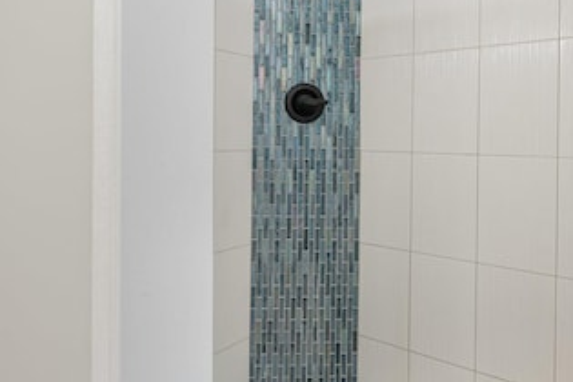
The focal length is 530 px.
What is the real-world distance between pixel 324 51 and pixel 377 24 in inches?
8.7

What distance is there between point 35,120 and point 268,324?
4.77ft

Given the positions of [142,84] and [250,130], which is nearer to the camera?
[142,84]

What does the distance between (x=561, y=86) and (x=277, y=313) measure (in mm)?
1239

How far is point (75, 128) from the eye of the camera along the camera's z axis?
670 millimetres

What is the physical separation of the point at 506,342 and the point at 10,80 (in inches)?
63.9

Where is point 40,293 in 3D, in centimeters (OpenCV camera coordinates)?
(-36, 15, 77)

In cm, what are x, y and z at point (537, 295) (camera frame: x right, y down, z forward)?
(76, 31, 171)

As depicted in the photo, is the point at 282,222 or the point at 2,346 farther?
the point at 282,222

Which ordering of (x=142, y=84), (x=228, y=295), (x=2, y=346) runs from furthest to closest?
1. (x=228, y=295)
2. (x=2, y=346)
3. (x=142, y=84)

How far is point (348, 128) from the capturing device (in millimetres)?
2028

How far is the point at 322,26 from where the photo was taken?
6.42ft

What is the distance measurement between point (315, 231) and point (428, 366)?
0.60 metres

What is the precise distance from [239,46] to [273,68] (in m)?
0.16

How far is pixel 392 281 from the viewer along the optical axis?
2.01 meters

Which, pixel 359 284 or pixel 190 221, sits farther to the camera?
pixel 359 284

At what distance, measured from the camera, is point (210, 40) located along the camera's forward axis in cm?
68

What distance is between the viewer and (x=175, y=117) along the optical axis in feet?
2.13

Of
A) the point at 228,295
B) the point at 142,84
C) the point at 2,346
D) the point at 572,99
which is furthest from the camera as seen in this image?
the point at 228,295

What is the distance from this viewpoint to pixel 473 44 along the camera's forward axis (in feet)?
5.70

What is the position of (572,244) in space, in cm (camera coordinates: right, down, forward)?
(83, 15, 163)

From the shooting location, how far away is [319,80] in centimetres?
198

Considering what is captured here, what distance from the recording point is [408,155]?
6.33 ft
